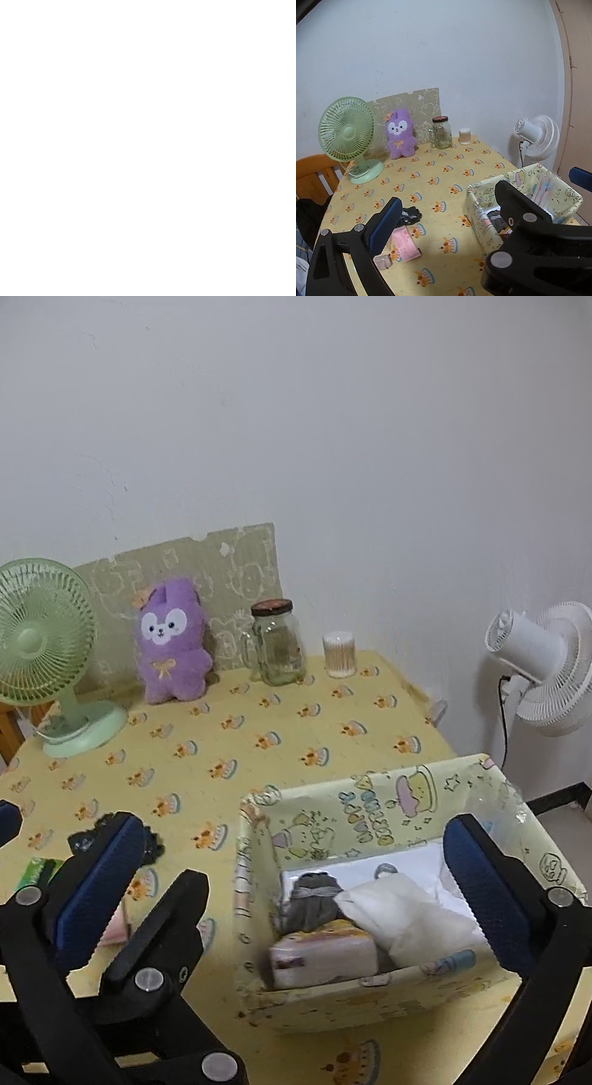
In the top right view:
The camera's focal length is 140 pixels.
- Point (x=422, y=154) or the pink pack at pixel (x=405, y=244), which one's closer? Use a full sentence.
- Comparing the pink pack at pixel (x=405, y=244) and point (x=422, y=154), the smaller distance from the camera belongs to the pink pack at pixel (x=405, y=244).
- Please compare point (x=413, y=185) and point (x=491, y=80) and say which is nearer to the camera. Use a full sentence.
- Between point (x=491, y=80) and point (x=413, y=185), the nearer to the camera turns out to be point (x=413, y=185).
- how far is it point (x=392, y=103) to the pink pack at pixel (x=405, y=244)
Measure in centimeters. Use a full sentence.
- Measured point to point, point (x=392, y=103) and the pink pack at pixel (x=405, y=244) are 59.3 centimeters apart.
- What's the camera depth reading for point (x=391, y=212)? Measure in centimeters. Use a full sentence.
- The scene depth at point (x=391, y=212) is 9.1 centimeters.
